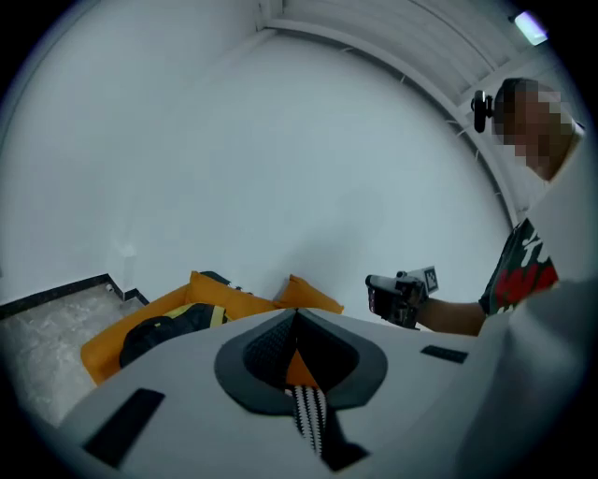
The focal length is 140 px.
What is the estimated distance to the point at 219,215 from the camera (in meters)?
0.647

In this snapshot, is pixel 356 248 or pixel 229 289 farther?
pixel 356 248

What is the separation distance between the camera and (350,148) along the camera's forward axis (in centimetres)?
65.6

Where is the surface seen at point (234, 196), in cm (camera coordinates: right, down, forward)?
(-30.4, -20.7, 64.7)

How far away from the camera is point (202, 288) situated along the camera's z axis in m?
0.499

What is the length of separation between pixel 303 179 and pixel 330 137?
0.289 meters

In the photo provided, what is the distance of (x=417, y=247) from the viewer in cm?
68.6

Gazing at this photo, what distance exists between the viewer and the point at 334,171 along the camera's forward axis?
661mm

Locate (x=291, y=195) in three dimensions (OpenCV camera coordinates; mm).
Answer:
(-24, -208, 665)

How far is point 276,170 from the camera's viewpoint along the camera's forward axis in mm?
653

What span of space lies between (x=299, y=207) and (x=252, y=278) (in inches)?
16.66

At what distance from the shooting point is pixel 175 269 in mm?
640

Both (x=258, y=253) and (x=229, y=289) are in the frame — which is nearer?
(x=229, y=289)

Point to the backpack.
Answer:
[167,327]

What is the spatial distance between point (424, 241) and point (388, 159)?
537mm

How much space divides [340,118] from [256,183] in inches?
24.18

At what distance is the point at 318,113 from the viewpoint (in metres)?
0.638
